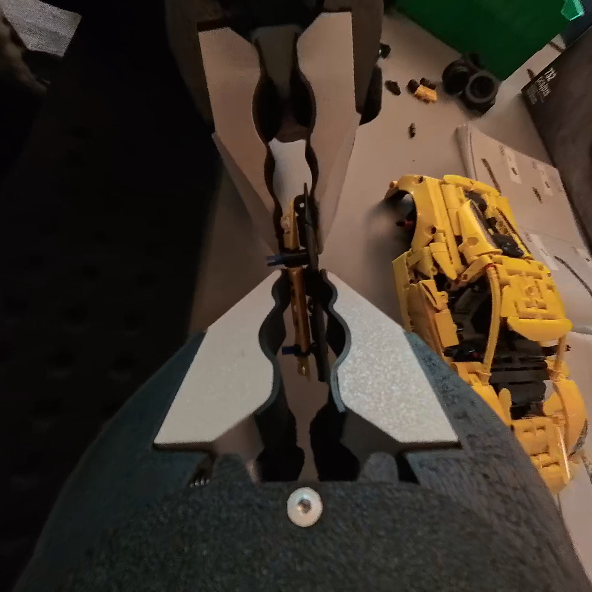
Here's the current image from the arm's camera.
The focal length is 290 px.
Question: Determine the additional camera distance of the spot at pixel (183, 317) over the spot at pixel (319, 112). In inches, please. Number only.
Answer: 1.6

Question: Determine the additional camera distance of the green bin near (481, 7) over the spot at pixel (106, 403). In inches, please. Number only.
Answer: 10.2

Question: Determine the additional camera distance of the spot at pixel (21, 115) over the spot at pixel (186, 49). In inches, please. Number only.
Answer: 2.7

Question: Where along the depth axis is the spot at pixel (3, 84), counting from the camera in inches? Number only.
Answer: 7.5

Question: Depth estimate for the spot at pixel (487, 50), please. In inches, please. Number only.
Answer: 17.3

Question: Distance of the green bin near (481, 7) relative to the spot at pixel (183, 317) in inches? Number only.
Answer: 22.0

Question: How long would a straight line from the spot at pixel (186, 49) to the spot at pixel (21, 115) be in inches? Number only.
Answer: 5.8

Question: Tell me how far it is between the spot at pixel (319, 112) and the spot at pixel (106, 403). In inches, please. Number only.
Answer: 6.5

